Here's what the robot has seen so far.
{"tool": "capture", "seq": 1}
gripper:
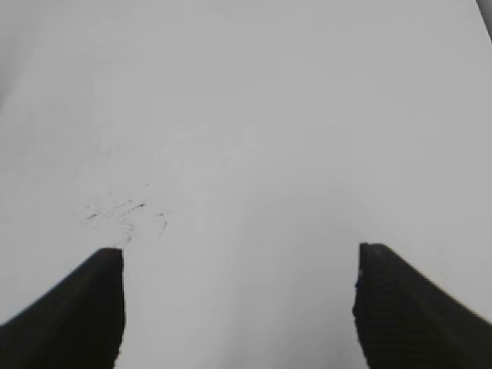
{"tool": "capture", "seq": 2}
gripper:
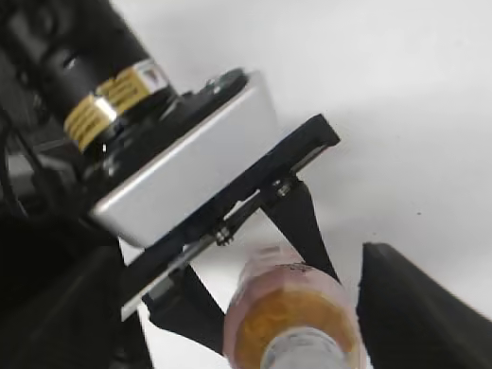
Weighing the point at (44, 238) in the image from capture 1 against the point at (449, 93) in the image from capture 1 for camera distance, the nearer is the point at (44, 238) in the image from capture 1.
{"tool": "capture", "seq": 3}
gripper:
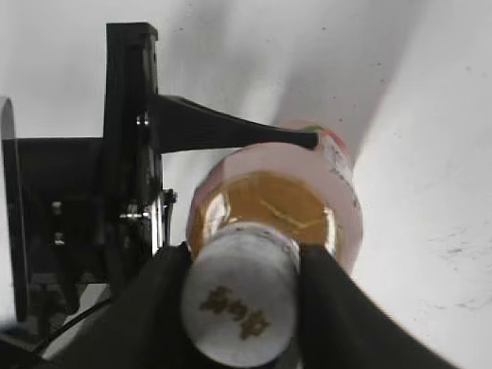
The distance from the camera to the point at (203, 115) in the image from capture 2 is 15.4 cm.
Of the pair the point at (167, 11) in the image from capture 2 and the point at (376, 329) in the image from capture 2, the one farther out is the point at (167, 11) in the image from capture 2.
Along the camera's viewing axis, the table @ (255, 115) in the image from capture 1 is 47.9 cm out.
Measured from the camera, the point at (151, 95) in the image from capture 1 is 49.7 cm away.
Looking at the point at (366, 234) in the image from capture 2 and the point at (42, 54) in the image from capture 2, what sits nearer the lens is the point at (42, 54) in the image from capture 2.
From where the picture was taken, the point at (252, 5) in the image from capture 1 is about 59.1 cm away.
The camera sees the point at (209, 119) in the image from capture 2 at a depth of 15.3 cm.
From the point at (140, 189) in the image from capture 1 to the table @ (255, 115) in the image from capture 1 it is 14.1 cm.
